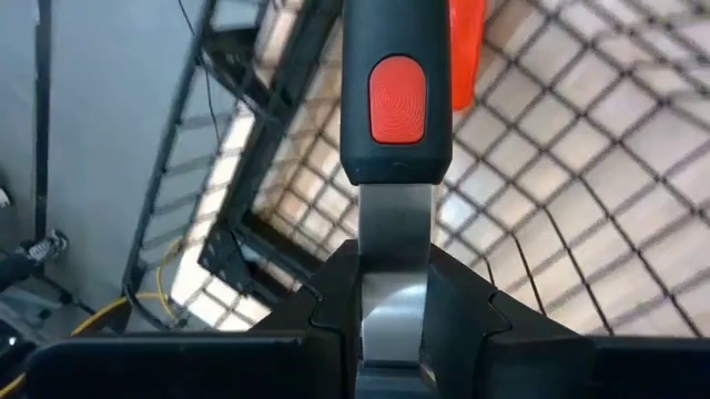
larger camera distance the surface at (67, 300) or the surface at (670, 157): the surface at (67, 300)
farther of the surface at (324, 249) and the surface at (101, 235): the surface at (101, 235)
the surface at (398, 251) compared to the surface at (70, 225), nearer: the surface at (398, 251)
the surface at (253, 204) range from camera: 31.9 cm
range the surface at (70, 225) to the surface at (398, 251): 254.5 cm
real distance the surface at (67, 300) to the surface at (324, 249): 275.8 cm
